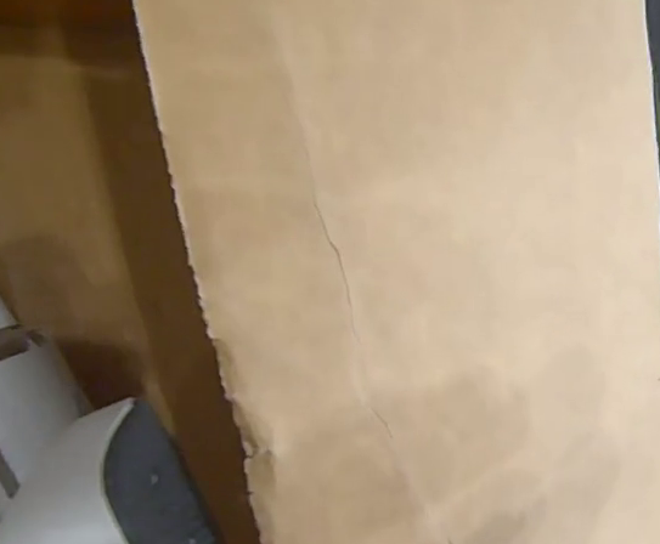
**Say whether pixel column 383, row 23 is located less than 60 mm from the camera that shot this.**
nope

**Estimate the distance between the camera and pixel column 229, row 227.**
122 mm

**Q: distance between pixel column 383, row 23 and pixel column 110, row 83?**
143 mm

**depth from camera for pixel column 110, row 83**
245 mm

